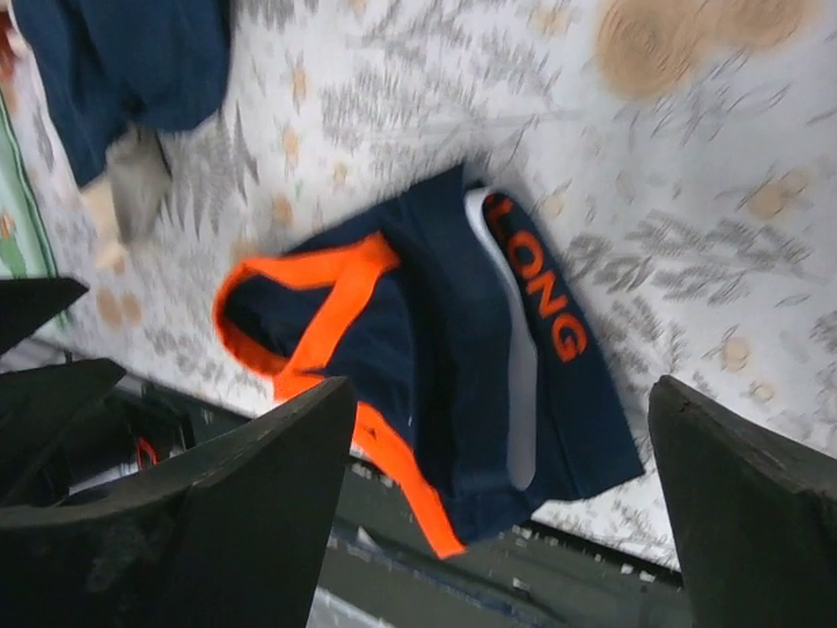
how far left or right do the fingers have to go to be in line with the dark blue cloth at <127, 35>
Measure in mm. Left: 227 millimeters.
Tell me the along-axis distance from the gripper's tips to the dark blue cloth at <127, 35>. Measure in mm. 271 millimeters.
